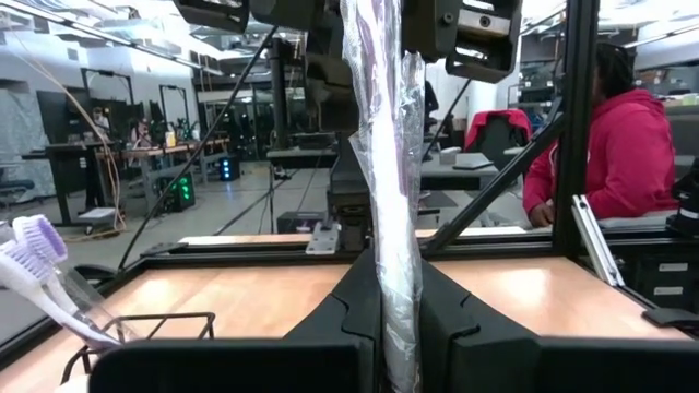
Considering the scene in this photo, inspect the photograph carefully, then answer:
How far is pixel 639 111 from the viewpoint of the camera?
105.0cm

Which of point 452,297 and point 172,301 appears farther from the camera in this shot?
point 172,301

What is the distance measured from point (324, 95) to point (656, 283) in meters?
0.674

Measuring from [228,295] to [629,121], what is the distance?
1205mm

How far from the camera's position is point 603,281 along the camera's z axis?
50.8 centimetres

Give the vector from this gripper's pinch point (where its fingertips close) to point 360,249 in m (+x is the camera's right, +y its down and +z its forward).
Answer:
(0.005, 0.068, 0.512)

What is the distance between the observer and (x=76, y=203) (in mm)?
4338

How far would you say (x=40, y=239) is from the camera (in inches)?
8.04

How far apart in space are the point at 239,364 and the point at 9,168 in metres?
6.115

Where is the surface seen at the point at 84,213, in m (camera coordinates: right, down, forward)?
(-3.274, 0.165, 4.274)

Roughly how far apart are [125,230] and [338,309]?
186.58 inches

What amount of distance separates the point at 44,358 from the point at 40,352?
0.059 ft

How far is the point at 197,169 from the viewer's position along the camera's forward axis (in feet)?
16.992

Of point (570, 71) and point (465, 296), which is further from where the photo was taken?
point (570, 71)

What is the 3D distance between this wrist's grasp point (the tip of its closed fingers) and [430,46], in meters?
0.120

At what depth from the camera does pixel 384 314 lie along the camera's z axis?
79 mm

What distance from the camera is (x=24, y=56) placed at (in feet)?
14.152

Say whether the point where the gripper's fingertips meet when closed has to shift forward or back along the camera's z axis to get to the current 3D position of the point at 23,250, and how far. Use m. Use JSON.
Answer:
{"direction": "forward", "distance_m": 0.088}

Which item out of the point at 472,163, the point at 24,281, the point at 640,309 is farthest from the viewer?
the point at 472,163

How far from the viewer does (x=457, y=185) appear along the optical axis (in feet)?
3.761

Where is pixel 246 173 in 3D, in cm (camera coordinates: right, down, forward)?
(-149.1, -37.8, 496.0)

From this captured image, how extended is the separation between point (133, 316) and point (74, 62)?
222.83 inches

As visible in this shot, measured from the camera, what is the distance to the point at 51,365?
1.234 ft

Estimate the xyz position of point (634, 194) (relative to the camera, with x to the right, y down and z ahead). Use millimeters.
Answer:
(824, -15, 1024)

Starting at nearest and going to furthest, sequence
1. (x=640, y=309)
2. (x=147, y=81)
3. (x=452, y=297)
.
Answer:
(x=452, y=297), (x=640, y=309), (x=147, y=81)

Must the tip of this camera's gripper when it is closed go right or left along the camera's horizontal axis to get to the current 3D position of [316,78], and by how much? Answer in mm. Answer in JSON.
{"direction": "left", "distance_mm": 34}

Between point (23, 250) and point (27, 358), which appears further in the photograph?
point (27, 358)
